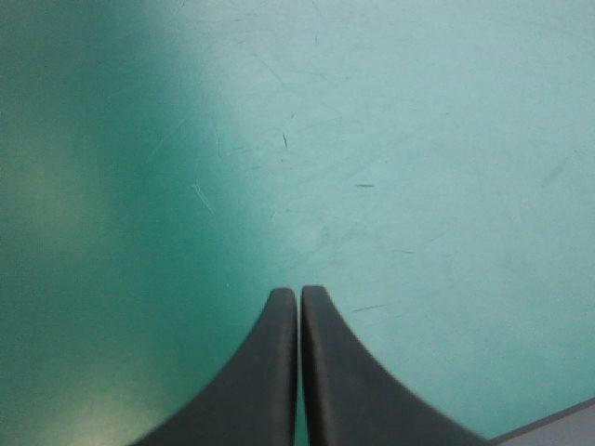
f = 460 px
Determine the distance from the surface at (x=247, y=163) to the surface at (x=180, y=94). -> distance from the surface at (x=247, y=163) to the surface at (x=180, y=94) is roughly 5.8 centimetres
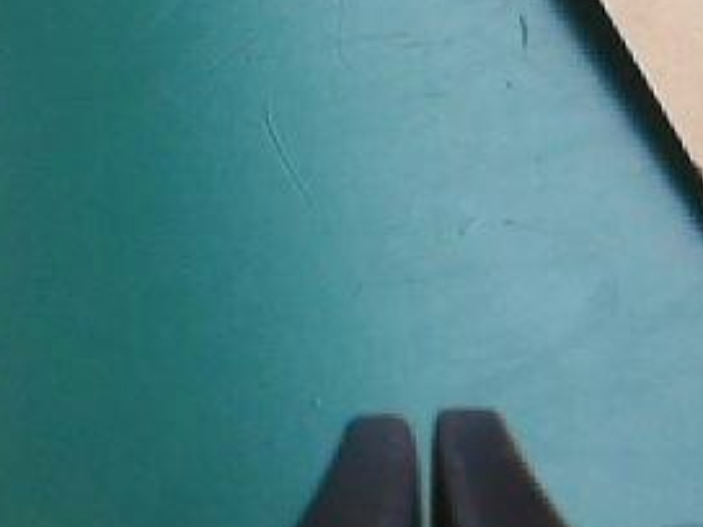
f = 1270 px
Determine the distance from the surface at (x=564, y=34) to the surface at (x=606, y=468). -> distance from the surface at (x=564, y=34) to the surface at (x=606, y=468) is roughly 8.3 centimetres
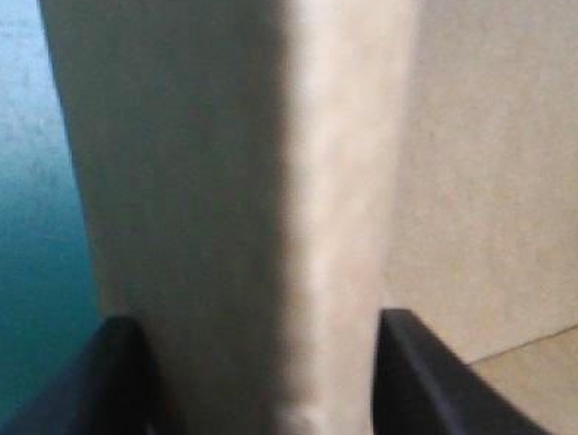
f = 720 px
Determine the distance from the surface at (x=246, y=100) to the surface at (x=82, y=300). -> distance from the surface at (x=246, y=100) to the surface at (x=82, y=300) is roughly 23.8 centimetres
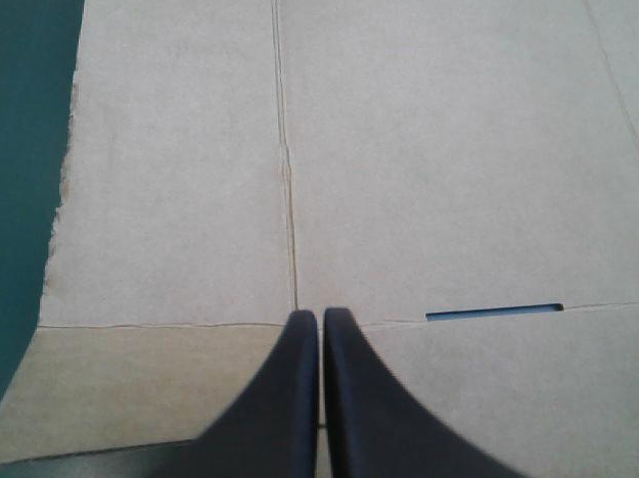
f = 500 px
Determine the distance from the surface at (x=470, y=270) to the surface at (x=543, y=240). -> distance from the surface at (x=470, y=270) to the surface at (x=543, y=240) is roughly 3.7 centimetres
